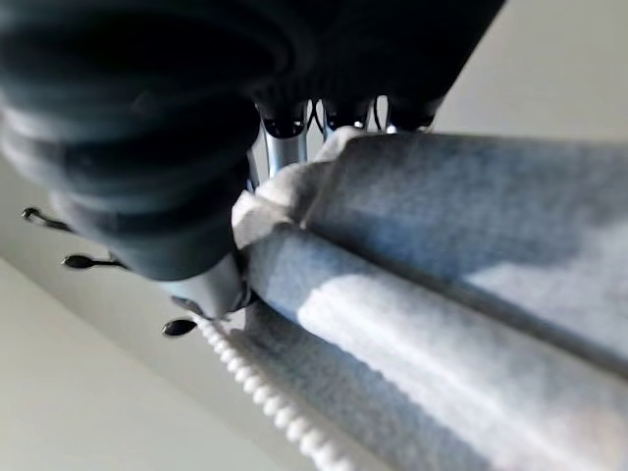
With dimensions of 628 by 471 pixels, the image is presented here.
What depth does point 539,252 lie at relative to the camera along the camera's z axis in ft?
0.21

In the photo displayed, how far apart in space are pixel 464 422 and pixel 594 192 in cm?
5.2

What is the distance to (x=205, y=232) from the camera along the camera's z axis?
2.83 inches

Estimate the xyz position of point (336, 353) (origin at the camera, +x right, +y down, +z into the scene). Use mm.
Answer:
(10, 28, 85)

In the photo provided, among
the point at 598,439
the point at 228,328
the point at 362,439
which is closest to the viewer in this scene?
the point at 598,439

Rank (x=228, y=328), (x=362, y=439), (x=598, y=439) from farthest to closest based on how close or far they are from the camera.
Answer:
(x=228, y=328) > (x=362, y=439) > (x=598, y=439)

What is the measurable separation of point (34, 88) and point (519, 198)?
88 millimetres

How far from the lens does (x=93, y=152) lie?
0.169 ft

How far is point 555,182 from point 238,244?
0.271ft

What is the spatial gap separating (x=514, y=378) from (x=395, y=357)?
23 millimetres

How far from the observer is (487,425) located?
60 millimetres

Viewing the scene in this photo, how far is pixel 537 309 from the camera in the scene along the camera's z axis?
0.06 m

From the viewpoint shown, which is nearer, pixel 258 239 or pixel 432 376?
pixel 432 376

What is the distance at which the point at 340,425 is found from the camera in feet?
0.25

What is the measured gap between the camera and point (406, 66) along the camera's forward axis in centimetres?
7.0

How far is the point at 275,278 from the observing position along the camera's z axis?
9.1 centimetres

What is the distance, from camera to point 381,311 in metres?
0.07

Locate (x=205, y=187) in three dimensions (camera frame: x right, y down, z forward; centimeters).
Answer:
(-1.9, -1.3, 6.4)

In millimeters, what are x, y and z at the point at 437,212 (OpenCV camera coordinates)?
(33, -9, 75)

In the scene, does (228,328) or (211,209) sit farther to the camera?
(228,328)

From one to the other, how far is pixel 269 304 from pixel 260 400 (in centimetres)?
2.6

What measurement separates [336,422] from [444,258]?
48 millimetres
